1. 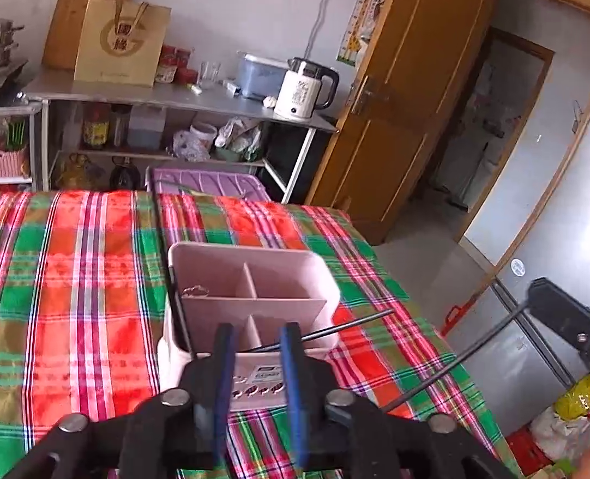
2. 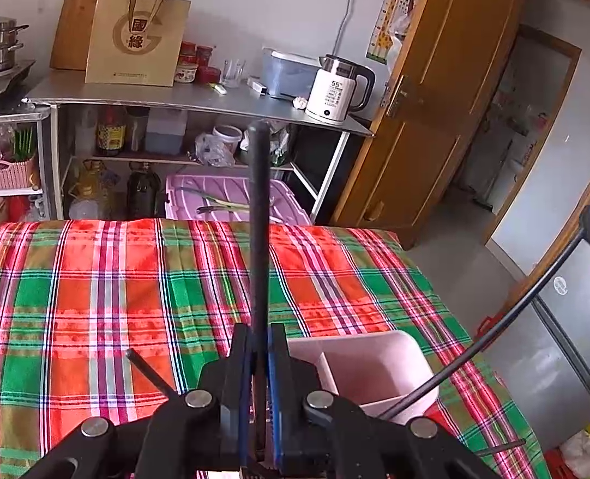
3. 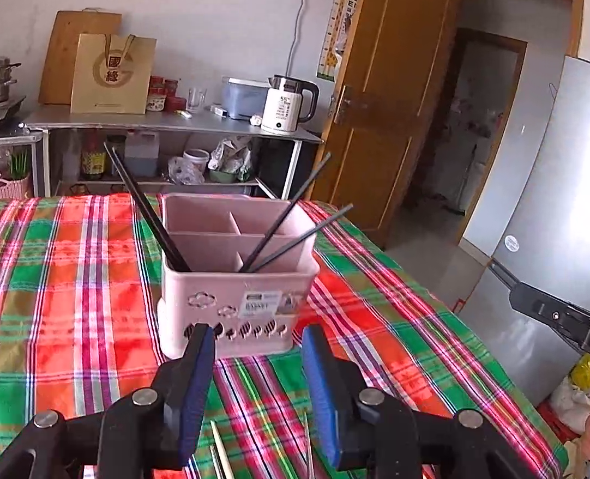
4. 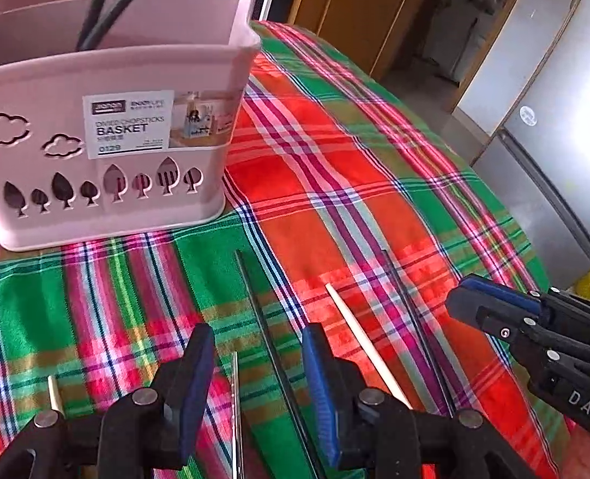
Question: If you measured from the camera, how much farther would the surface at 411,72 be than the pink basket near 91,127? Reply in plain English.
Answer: Compared with the pink basket near 91,127, the surface at 411,72 is farther from the lens by 276.9 cm.

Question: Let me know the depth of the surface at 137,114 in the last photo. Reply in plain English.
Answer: Relative to the camera, the surface at 137,114 in the last photo sits at a depth of 12.4 cm.

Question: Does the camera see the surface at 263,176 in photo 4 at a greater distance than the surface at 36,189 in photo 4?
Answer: Yes

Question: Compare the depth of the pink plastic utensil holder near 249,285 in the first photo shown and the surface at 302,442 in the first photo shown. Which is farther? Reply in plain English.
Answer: For the pink plastic utensil holder near 249,285 in the first photo shown versus the surface at 302,442 in the first photo shown, the deeper object is the pink plastic utensil holder near 249,285 in the first photo shown.

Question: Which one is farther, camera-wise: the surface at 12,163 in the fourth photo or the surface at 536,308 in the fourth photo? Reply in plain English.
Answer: As for the surface at 12,163 in the fourth photo and the surface at 536,308 in the fourth photo, the farther away is the surface at 536,308 in the fourth photo.

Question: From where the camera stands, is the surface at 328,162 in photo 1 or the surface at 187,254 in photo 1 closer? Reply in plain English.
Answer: In the comparison between the surface at 328,162 in photo 1 and the surface at 187,254 in photo 1, the closer to the camera is the surface at 187,254 in photo 1.

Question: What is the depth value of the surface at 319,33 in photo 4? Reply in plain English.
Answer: From where the picture was taken, the surface at 319,33 in photo 4 is about 124.6 cm away.

